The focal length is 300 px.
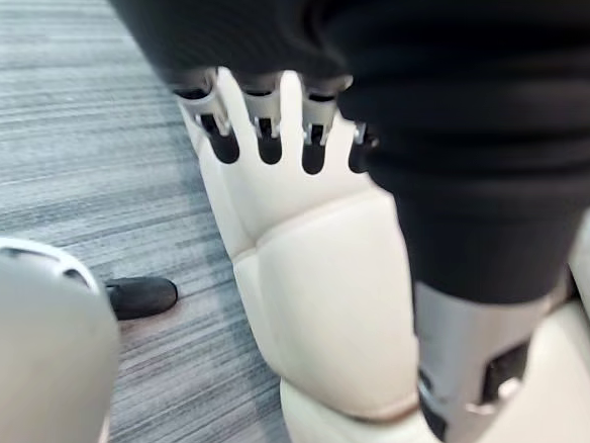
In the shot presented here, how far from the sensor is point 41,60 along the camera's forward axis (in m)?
0.58

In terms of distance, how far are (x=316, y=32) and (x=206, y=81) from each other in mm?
52

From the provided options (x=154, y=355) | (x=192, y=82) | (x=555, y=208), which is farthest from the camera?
(x=154, y=355)

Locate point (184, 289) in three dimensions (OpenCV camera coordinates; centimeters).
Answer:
(-20.1, 12.5, 56.8)

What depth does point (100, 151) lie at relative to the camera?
0.58m

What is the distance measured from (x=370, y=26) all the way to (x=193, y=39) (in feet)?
0.12

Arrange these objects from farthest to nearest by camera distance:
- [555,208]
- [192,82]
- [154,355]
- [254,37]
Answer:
1. [154,355]
2. [192,82]
3. [254,37]
4. [555,208]

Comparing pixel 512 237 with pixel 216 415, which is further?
pixel 216 415

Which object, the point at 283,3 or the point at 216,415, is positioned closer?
the point at 283,3

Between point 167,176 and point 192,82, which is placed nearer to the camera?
point 192,82

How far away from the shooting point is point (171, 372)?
534mm

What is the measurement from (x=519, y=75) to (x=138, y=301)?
0.59 m

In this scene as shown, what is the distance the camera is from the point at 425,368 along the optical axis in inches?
2.58

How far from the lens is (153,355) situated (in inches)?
20.87

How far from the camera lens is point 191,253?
0.59m

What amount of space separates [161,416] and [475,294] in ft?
2.03

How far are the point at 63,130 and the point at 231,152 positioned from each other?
56.1 centimetres

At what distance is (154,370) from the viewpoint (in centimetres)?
52.5

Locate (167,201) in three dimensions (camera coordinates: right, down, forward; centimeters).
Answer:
(-24.2, -3.7, 59.5)

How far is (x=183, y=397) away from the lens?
1.745 feet

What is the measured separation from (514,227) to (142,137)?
674 mm

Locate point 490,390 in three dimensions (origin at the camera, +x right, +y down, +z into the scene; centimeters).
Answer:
(4.0, 3.4, 5.9)

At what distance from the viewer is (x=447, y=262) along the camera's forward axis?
42 millimetres
